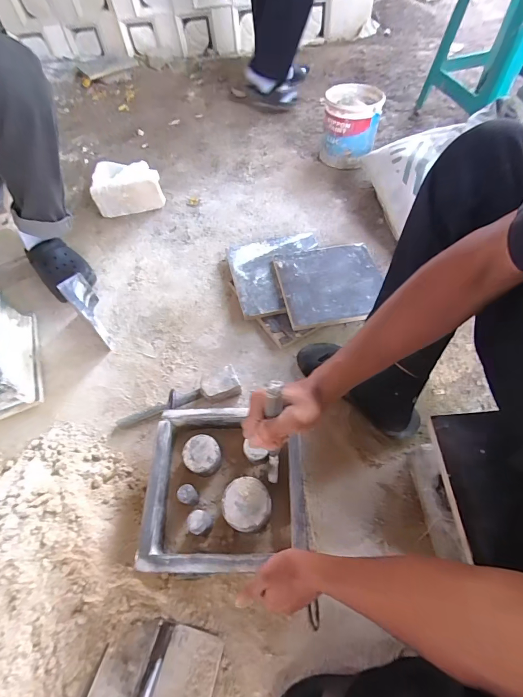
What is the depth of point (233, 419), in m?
0.534
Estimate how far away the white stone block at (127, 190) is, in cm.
110.9
